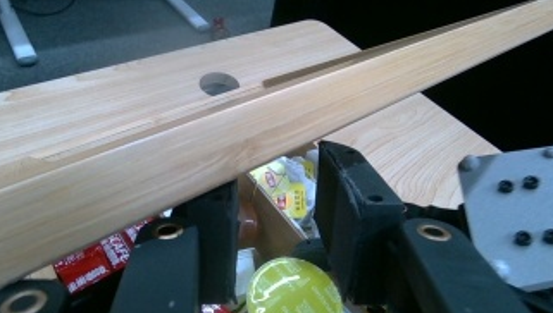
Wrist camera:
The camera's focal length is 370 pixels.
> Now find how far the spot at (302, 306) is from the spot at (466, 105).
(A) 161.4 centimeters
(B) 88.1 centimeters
B
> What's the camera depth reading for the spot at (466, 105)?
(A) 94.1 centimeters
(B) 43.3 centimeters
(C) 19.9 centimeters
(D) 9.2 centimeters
A
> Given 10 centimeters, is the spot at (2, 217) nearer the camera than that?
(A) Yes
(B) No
A
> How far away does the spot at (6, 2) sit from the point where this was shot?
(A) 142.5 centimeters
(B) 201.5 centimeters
A
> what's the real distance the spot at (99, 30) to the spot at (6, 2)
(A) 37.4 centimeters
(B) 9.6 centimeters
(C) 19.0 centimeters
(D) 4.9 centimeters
A
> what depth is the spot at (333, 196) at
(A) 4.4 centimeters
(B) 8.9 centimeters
B
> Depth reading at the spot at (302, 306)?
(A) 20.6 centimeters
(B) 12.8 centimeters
A
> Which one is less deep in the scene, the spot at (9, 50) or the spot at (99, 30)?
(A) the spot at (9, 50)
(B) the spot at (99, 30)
A
